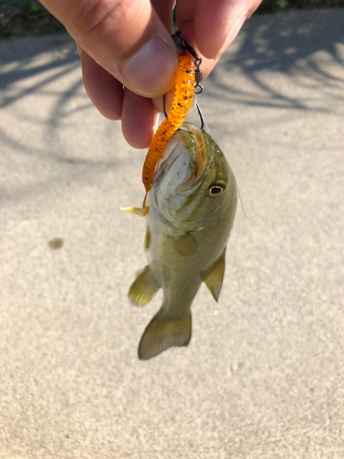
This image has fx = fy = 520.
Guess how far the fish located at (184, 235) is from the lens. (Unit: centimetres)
approx. 17.6 centimetres

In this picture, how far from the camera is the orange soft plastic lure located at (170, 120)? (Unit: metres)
approx. 0.154 metres

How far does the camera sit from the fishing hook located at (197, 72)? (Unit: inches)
approx. 6.3 inches

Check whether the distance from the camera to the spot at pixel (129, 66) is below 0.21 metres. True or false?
true

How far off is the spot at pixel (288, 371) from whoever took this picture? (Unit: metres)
approx. 0.262 metres

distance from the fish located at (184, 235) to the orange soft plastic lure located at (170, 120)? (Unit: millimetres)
approx. 41 millimetres

